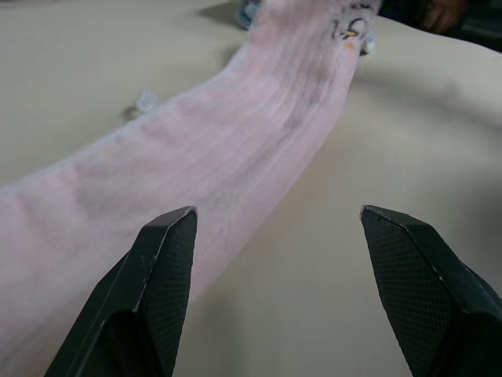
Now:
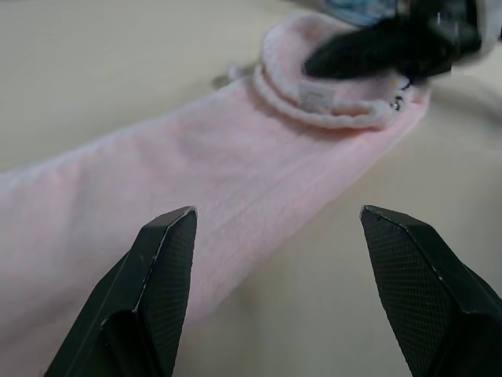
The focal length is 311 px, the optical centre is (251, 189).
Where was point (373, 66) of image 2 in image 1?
moved
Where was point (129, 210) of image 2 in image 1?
[29, 278]
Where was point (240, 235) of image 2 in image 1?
hidden
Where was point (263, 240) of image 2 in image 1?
hidden
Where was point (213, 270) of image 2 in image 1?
hidden
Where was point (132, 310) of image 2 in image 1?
on the gripper
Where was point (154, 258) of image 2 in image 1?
on the gripper
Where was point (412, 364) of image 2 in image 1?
on the gripper
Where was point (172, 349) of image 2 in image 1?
on the gripper
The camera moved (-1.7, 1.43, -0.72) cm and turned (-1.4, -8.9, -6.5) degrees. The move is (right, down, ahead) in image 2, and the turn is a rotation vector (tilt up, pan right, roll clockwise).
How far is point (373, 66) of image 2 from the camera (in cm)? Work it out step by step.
Match in image 1: it moved, so can't triangulate
Depth ≈ 22.6 cm
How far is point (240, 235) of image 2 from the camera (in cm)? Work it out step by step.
Match in image 1: hidden, so can't triangulate
Depth ≈ 14.6 cm
